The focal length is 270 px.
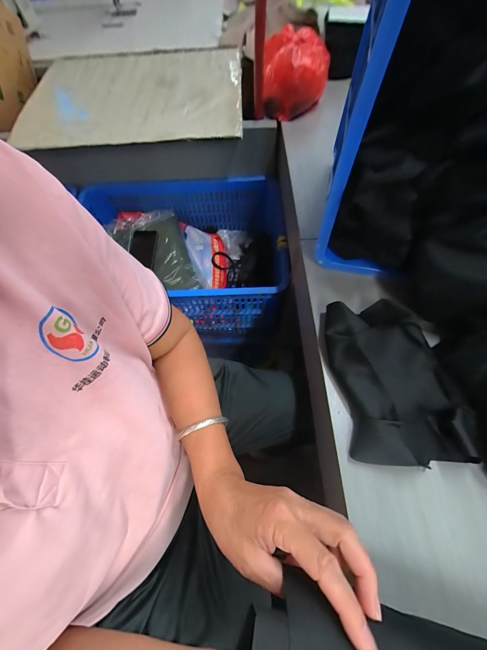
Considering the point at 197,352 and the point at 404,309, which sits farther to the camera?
the point at 404,309

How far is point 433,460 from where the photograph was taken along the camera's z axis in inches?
14.09

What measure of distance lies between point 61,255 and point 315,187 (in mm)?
548

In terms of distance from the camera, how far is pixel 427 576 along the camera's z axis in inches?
11.87

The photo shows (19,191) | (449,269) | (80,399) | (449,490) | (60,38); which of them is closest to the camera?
(19,191)

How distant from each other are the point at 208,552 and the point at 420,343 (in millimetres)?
444

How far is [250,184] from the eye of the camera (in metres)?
0.818

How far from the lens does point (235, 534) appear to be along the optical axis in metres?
0.222

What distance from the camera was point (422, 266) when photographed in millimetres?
405

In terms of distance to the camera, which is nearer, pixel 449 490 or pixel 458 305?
pixel 449 490

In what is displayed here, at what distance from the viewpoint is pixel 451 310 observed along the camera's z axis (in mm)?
399

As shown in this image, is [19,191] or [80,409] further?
[80,409]

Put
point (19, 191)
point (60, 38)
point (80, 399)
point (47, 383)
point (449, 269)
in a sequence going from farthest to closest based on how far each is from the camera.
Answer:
point (60, 38)
point (449, 269)
point (80, 399)
point (47, 383)
point (19, 191)

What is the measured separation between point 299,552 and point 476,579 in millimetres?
271

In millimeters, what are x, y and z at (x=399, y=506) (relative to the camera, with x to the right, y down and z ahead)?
(194, 226, 337)

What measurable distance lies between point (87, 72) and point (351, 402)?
115.8 centimetres

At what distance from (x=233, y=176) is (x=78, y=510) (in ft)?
2.723

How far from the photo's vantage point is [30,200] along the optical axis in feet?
0.558

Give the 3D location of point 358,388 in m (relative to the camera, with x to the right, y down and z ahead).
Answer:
(0.161, 0.089, 0.379)

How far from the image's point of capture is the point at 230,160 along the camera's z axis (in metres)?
0.750

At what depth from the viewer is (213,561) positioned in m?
0.410

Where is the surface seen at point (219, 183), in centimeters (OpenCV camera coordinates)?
(-7.3, -42.3, 80.8)

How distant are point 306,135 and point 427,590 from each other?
824 millimetres
